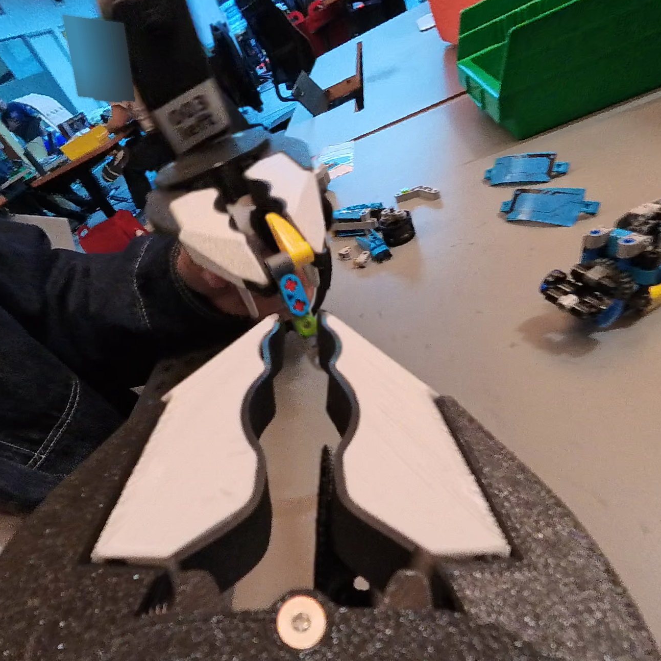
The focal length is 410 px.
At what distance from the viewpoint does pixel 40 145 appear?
145.08 inches

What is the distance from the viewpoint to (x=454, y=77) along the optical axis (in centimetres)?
72.0

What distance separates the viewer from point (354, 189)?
0.538 meters

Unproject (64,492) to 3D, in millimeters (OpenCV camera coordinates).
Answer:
(-47, 29, 68)

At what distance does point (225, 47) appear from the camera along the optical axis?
12.846 ft

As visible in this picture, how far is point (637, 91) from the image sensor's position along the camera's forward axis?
0.431 m

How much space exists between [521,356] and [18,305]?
0.393 meters

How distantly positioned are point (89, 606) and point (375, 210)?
0.406m

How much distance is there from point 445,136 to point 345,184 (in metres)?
0.136

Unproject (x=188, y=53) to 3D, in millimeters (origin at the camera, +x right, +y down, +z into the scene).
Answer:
(-76, -145, 225)

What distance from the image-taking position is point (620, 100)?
17.15 inches

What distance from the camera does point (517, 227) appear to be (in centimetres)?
34.7

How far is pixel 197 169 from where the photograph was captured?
23.2cm

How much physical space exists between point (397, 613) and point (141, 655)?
0.103 ft

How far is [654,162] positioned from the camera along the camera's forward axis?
1.128 ft

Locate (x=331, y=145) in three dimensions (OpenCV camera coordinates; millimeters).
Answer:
(-3, -308, 721)

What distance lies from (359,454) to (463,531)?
0.074ft

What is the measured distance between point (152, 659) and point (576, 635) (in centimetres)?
5.3
